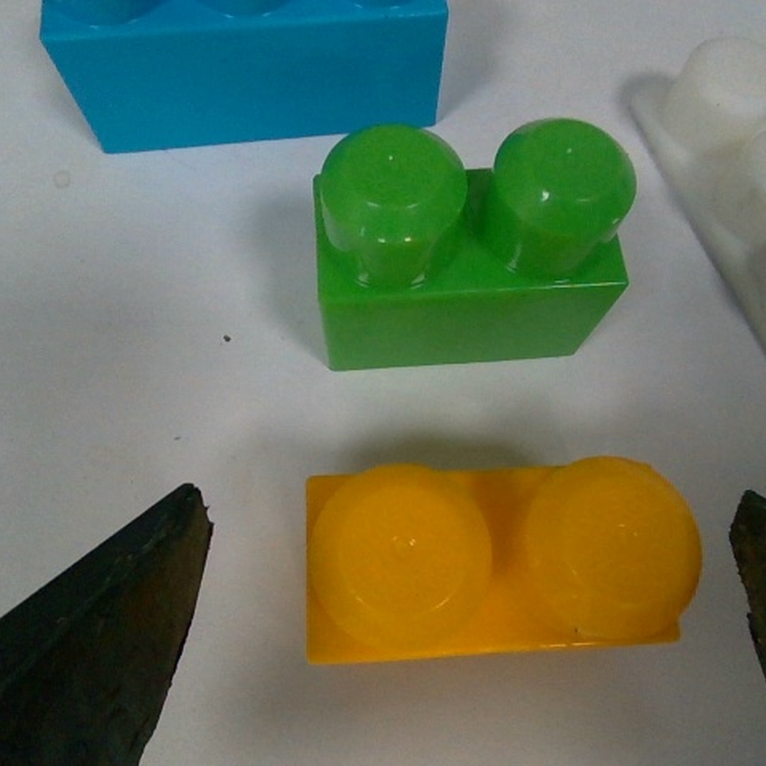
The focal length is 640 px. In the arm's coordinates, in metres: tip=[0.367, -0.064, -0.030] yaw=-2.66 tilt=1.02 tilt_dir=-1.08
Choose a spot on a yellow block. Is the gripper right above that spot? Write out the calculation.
Yellow block: pixel (501, 557)
Going straight down, the gripper lands at: (468, 508)
Error right in the picture ≈ 0.005 m
Error up in the picture ≈ -0.007 m
Picture right, in the arm's axes = (cos(yaw), sin(yaw)) = (cos(-2.66), sin(-2.66)) = (-0.886, -0.463)
Picture up, in the arm's axes = (-sin(yaw), cos(yaw)) = (0.463, -0.886)
Move = error right × picture right + error up × picture up = 0.005 × (-0.886, -0.463) + (-0.007) × (0.463, -0.886) = (-0.008, 0.004) m
New position = tip + move = (0.367, -0.064) + (-0.008, 0.004) = (0.359, -0.060) m
Length of the move = √((-0.008)² + 0.004²) = 0.009 m
Lined up (within 0.02 m)? 0.009 < 0.02, so yes
